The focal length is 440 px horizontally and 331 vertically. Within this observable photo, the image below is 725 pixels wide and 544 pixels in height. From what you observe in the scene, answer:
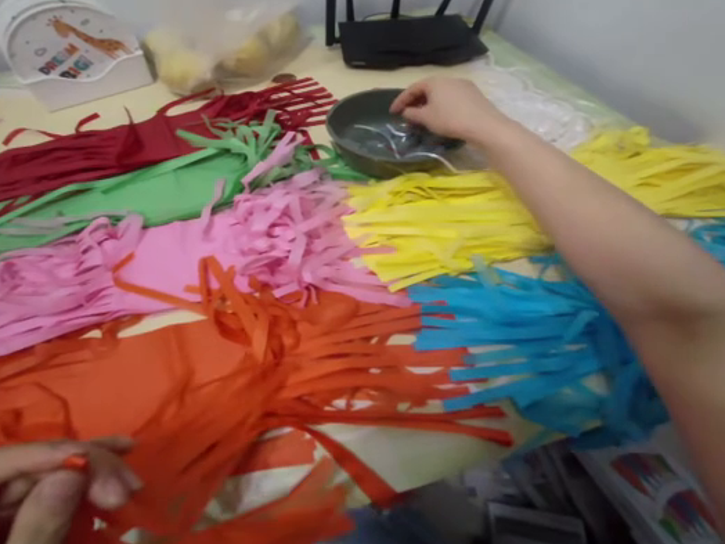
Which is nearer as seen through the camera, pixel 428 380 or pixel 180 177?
pixel 428 380

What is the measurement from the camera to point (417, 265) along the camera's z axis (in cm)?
43.2

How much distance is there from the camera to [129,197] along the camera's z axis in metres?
0.46

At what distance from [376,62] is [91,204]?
471 millimetres

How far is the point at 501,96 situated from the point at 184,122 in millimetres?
420

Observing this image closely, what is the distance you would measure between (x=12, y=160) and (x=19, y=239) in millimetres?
158

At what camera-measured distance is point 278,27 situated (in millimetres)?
536

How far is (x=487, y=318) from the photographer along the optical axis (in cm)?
42.4

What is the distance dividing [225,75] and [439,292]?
1.518 ft

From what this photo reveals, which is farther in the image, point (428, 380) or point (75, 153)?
point (75, 153)

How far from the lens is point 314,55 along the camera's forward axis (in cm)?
62.6

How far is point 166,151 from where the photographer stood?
1.616 feet

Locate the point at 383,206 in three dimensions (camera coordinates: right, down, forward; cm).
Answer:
(2.1, -9.1, 46.2)

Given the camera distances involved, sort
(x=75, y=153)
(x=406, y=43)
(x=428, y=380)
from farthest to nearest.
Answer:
(x=406, y=43) > (x=75, y=153) > (x=428, y=380)

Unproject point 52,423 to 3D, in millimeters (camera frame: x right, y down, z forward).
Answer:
(-234, 151, 338)

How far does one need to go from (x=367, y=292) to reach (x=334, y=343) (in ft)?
0.21

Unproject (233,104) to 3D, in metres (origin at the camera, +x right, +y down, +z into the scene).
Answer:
(-0.170, -0.295, 0.530)

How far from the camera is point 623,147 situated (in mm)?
529

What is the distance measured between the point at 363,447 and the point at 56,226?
39.4 cm

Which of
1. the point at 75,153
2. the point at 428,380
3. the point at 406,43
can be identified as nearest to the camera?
the point at 428,380

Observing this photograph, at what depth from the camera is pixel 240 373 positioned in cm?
34.4

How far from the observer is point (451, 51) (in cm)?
59.8

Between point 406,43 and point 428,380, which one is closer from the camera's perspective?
point 428,380
